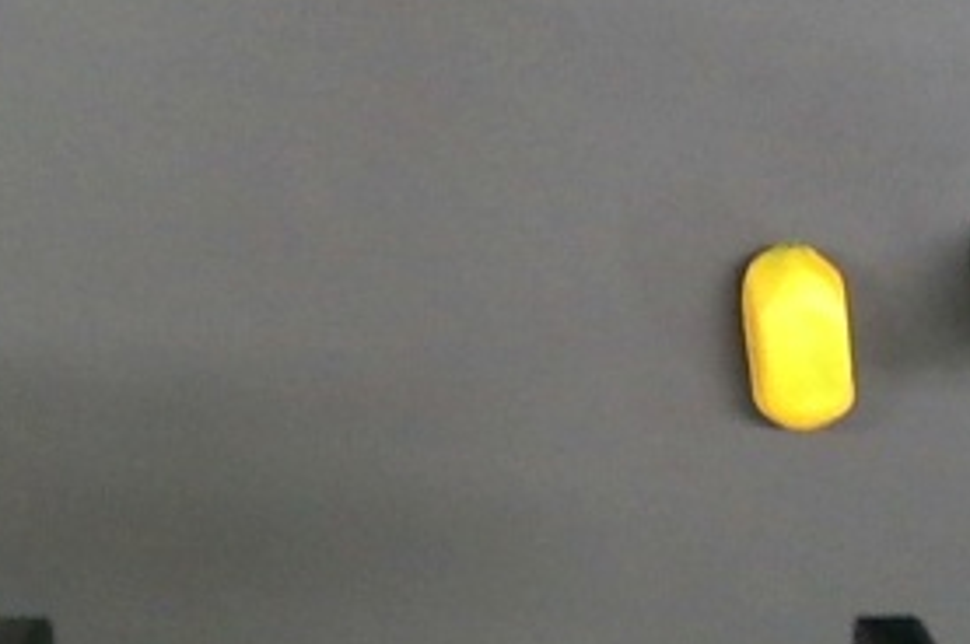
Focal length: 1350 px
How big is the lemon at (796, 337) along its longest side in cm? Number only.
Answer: 8.1
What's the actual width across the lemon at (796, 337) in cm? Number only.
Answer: 4.5
